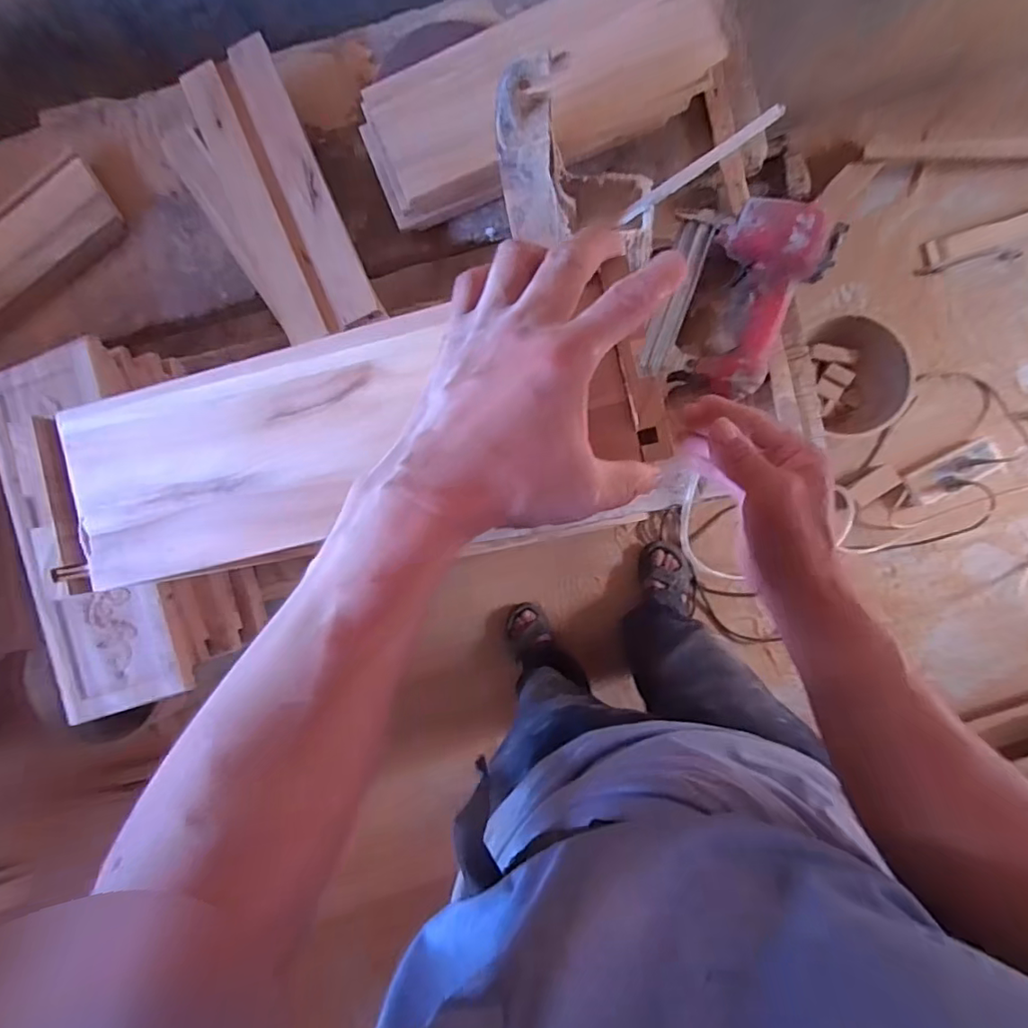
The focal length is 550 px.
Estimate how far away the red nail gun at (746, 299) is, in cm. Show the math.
Edge pixels: (784, 198), (668, 397)
True span ≈ 25.4 cm
Apparent span = √((784 − 668)² + (397 − 198)²) = 230 px
Distance from the camera = focal length × true span ÷ apparent span = 550 × 25.4 ÷ 230 = 60.7 cm
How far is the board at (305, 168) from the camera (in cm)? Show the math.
Edge pixels: (239, 42), (361, 320)
True span ≈ 35.6 cm
Apparent span = √((361 − 239)² + (320 − 42)²) = 304 px
Distance from the camera = focal length × true span ÷ apparent span = 550 × 35.6 ÷ 304 = 64.4 cm
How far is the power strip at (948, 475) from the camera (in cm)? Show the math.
Edge pixels: (908, 494), (999, 448)
True span ≈ 22.6 cm
Apparent span = √((999 − 908)² + (494 − 448)²) = 102 px
Distance from the camera = focal length × true span ÷ apparent span = 550 × 22.6 ÷ 102 = 121.9 cm
